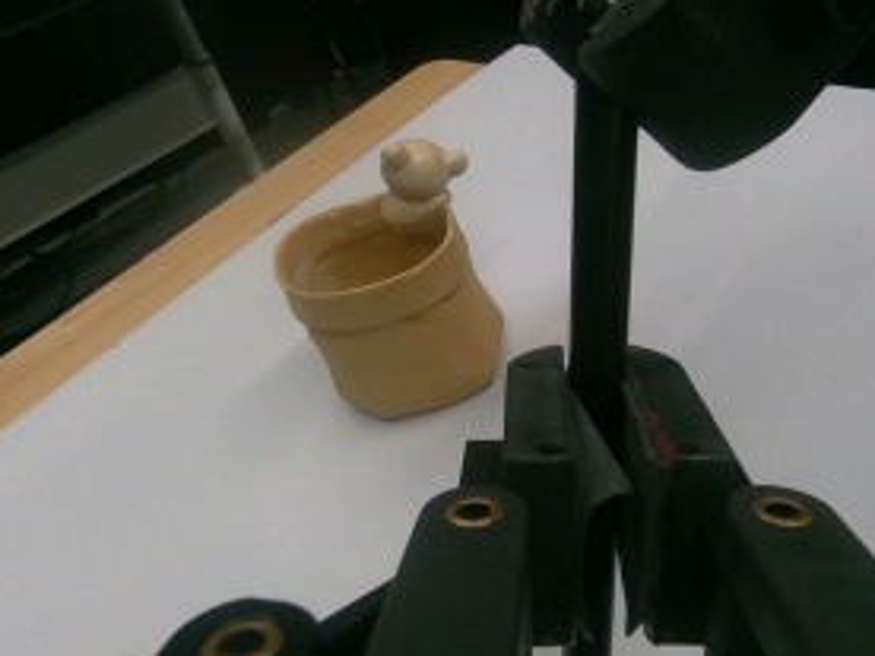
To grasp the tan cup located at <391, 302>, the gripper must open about 2.7 inches.
